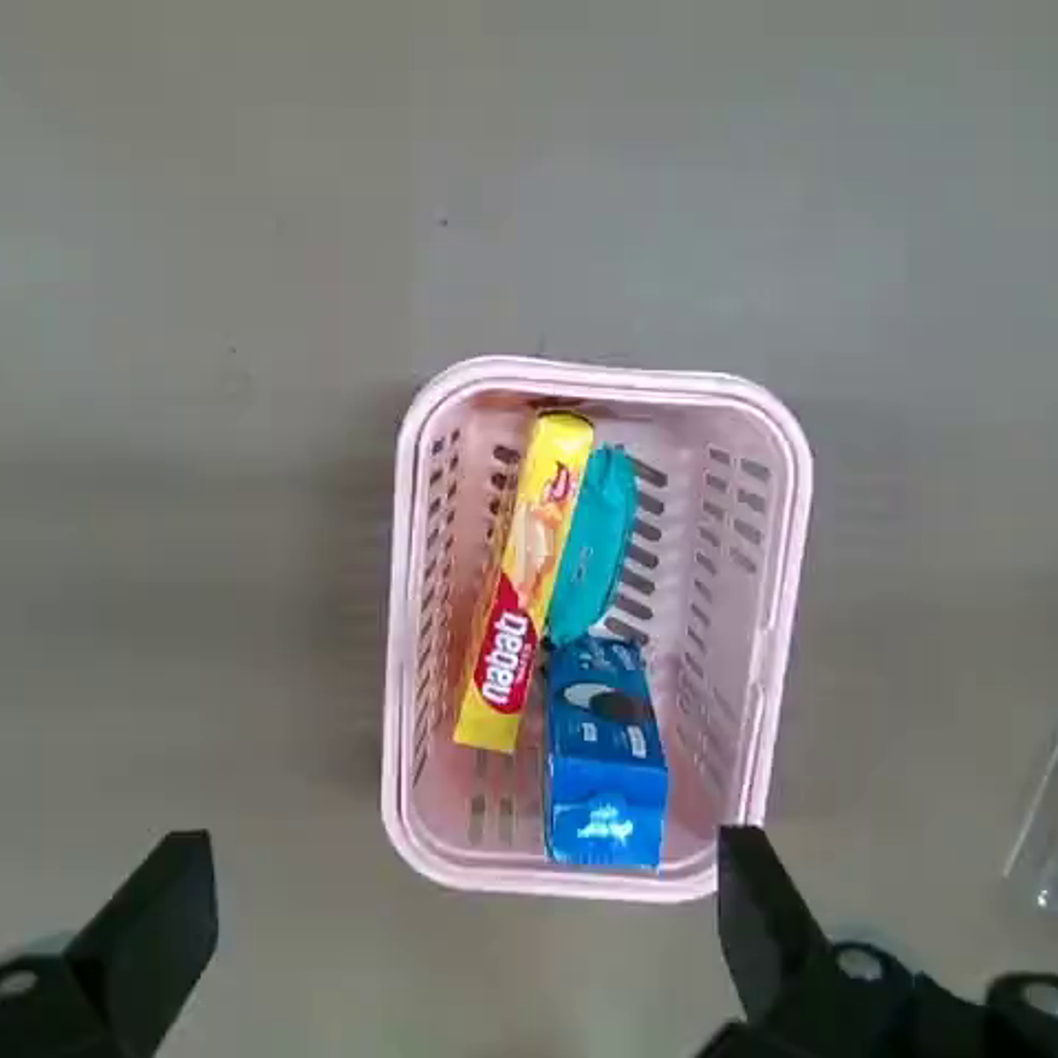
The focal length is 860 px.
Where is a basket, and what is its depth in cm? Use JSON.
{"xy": [587, 380], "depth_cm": 39.8}
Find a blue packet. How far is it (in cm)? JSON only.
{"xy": [600, 774], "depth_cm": 41.2}
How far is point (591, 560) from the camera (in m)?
0.522
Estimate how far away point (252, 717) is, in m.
0.593
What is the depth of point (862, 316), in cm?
54.0
